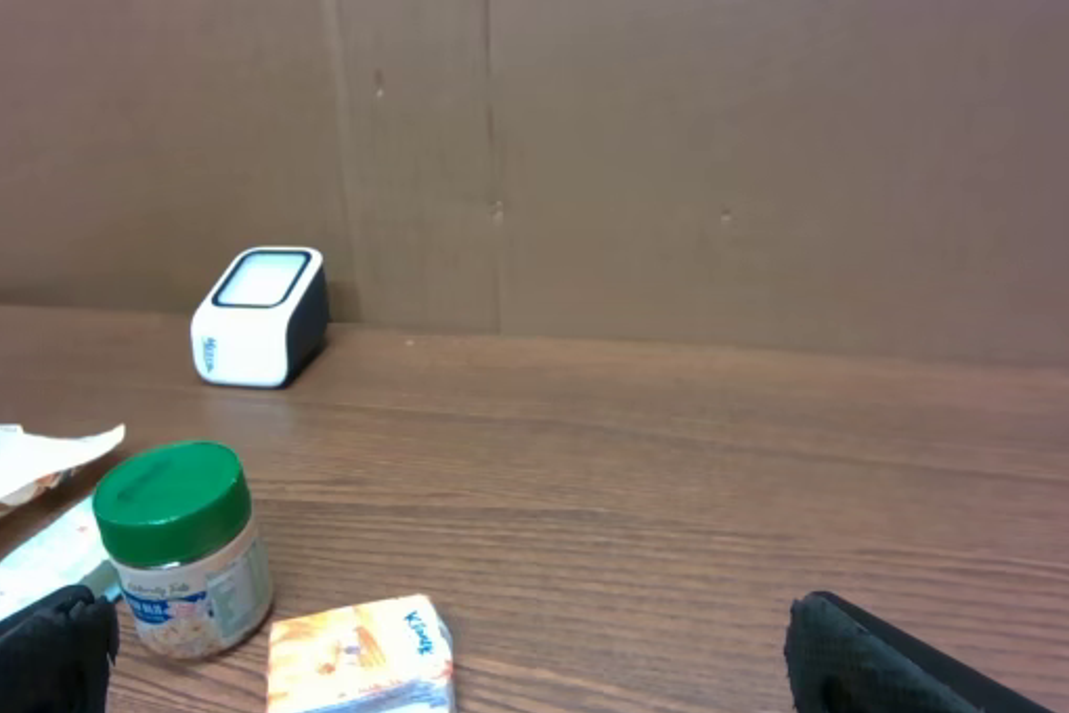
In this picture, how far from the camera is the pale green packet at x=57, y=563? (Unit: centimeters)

The pale green packet at x=57, y=563 sits about 35.6 cm away.

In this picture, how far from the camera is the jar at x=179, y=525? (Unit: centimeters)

The jar at x=179, y=525 sits about 28.8 cm away.

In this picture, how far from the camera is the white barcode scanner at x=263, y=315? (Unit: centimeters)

The white barcode scanner at x=263, y=315 sits about 55.8 cm away.

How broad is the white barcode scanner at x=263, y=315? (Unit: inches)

Best guess: 4.5 in.

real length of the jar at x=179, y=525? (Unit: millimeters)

About 99 mm, I think.

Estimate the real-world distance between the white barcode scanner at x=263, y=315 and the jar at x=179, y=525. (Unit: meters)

I get 0.296 m.

